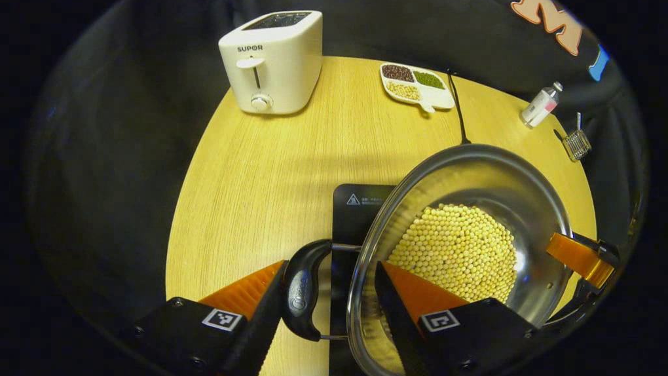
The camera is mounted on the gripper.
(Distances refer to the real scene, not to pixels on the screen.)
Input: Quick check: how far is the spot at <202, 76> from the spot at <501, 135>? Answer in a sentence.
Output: It's about 67.1 cm.
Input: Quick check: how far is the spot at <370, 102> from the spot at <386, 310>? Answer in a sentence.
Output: It's about 36.7 cm.
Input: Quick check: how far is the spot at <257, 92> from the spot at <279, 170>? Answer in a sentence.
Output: It's about 13.6 cm.
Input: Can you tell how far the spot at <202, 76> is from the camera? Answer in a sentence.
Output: I'd estimate 31.3 cm.
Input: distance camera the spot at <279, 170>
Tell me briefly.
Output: 28.5 cm, roughly.
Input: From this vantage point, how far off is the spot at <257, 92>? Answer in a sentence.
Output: That's 26.1 cm.
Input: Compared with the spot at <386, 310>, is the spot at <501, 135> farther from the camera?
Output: yes
